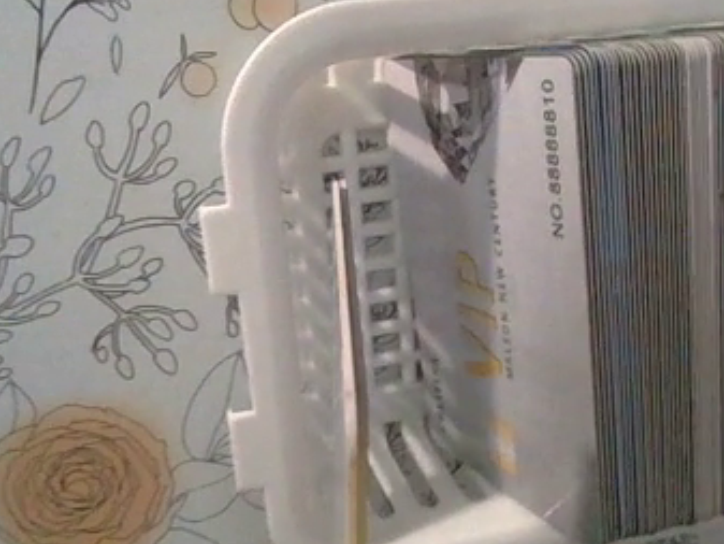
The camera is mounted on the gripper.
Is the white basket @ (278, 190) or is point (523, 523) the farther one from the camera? Point (523, 523).
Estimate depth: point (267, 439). 0.14 meters.
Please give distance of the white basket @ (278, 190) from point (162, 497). 0.08 meters.
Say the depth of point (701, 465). 0.15 meters.
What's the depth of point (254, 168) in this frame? 0.13 meters.
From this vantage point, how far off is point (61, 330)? 0.17 meters.
